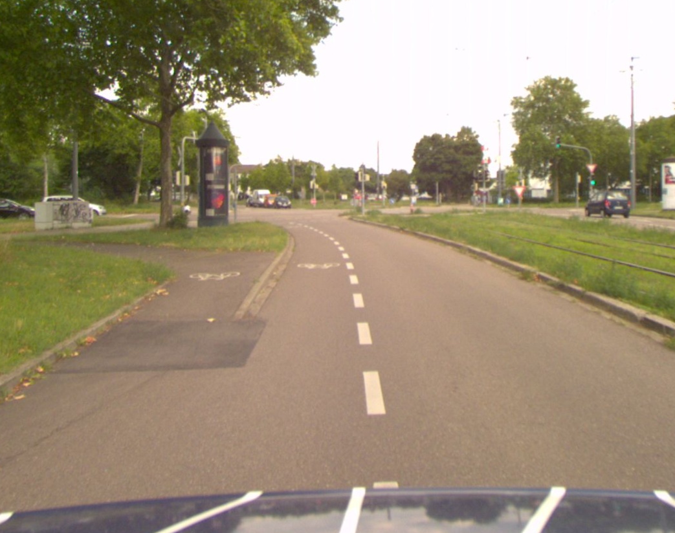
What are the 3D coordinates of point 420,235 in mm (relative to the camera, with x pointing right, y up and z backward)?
(2988, 1158, -20903)

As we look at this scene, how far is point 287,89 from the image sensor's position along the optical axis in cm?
1788

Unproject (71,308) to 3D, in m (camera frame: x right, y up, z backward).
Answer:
(-3.53, -0.52, -8.13)

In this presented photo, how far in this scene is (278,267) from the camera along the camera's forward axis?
41.7 feet

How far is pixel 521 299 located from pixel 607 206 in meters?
28.9

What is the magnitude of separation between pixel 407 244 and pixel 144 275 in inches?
400

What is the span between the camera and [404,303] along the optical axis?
29.8 feet

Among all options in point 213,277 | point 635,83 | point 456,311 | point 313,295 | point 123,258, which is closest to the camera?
point 456,311

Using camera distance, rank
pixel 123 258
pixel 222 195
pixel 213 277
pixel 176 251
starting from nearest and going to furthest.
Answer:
pixel 213 277 < pixel 123 258 < pixel 176 251 < pixel 222 195

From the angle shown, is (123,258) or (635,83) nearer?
(123,258)

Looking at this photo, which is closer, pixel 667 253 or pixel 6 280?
pixel 6 280

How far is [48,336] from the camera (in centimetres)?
655

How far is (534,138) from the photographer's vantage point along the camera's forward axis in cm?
7628

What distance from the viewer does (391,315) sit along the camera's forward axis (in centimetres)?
823

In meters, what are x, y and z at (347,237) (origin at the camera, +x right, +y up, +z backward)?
(0.44, 1.13, -21.77)

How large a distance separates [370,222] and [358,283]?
62.3 feet

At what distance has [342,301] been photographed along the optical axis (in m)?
9.24

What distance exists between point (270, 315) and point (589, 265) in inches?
324

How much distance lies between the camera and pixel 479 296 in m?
9.29

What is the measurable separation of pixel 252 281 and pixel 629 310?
226 inches

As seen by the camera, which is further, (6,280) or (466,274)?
(466,274)

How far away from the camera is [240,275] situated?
37.9ft

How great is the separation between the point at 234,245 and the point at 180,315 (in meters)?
8.85
